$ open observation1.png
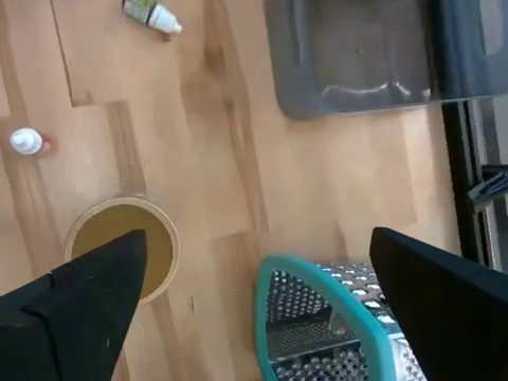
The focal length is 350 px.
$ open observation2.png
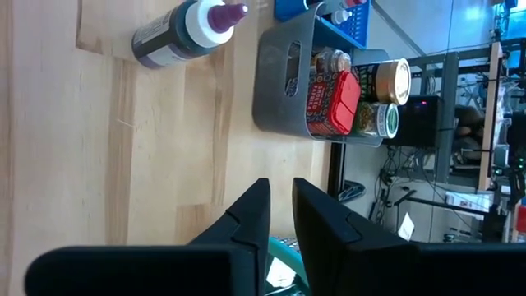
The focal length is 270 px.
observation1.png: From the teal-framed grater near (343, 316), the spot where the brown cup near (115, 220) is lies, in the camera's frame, 12 centimeters to the left, 6 centimeters up and 2 centimeters back.
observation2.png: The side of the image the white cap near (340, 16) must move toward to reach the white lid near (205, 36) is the left.
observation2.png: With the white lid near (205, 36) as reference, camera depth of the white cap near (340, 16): farther.
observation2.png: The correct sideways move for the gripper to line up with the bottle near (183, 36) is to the left.
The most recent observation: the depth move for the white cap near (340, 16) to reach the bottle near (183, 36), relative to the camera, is closer
